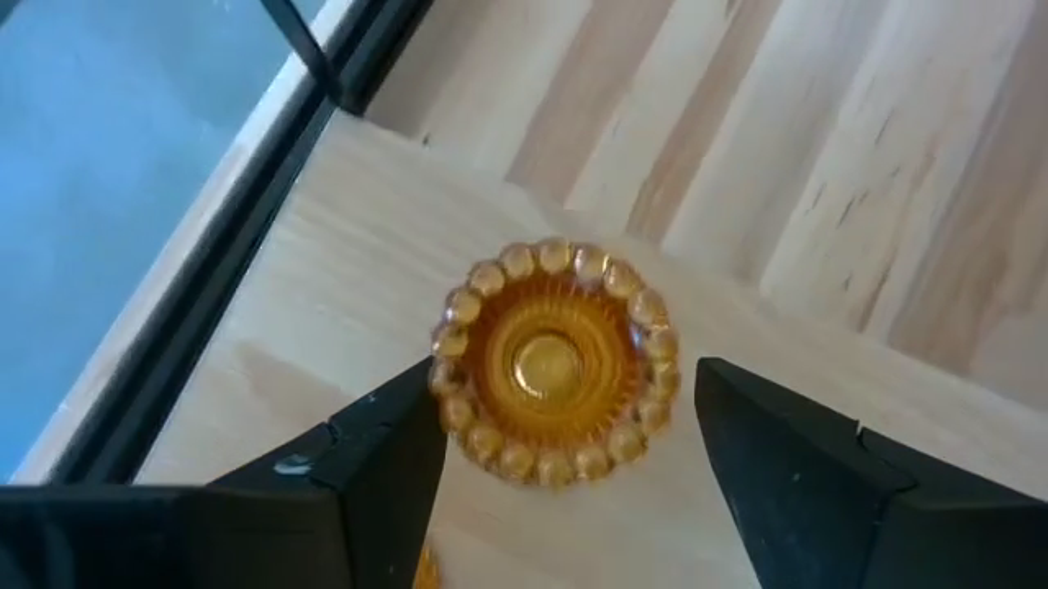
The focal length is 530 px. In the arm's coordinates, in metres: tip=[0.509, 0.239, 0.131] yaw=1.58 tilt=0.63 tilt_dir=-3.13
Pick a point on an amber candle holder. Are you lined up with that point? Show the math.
Amber candle holder: at (554, 377)
Spot straight below the gripper: (577, 392)
Error right in the image ≈ -0.005 m
Error up in the image ≈ 0.000 m
Image right, in the arm's axes = (cos(yaw), sin(yaw)) = (cos(1.58), sin(1.58)) = (-0.009, 1.000)
Image up, in the arm's axes = (-sin(yaw), cos(yaw)) = (-1.000, -0.009)
Move = error right × image right + error up × image up = -0.005 × (-0.009, 1.000) + 0.000 × (-1.000, -0.009) = (0.000, -0.005) m
New position = tip + move = (0.509, 0.239) + (0.000, -0.005) = (0.509, 0.234) m
Length of the move = √(0.000² + (-0.005)²) = 0.005 m
Lined up (within 0.02 m)? 0.005 < 0.02, so yes
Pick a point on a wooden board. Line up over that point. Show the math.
Wooden board: at (390, 220)
Spot straight below the gripper: (577, 392)
Error right in the image ≈ -0.055 m
Error up in the image ≈ 0.062 m
Image right, in the arm's axes = (cos(yaw), sin(yaw)) = (cos(1.58), sin(1.58)) = (-0.009, 1.000)
Image up, in the arm's axes = (-sin(yaw), cos(yaw)) = (-1.000, -0.009)
Move = error right × image right + error up × image up = -0.055 × (-0.009, 1.000) + 0.062 × (-1.000, -0.009) = (-0.062, -0.056) m
New position = tip + move = (0.509, 0.239) + (-0.062, -0.056) = (0.447, 0.183) m
Length of the move = √((-0.062)² + (-0.056)²) = 0.084 m
Lined up already (within 0.02 m)? 0.084 ≥ 0.02, so no
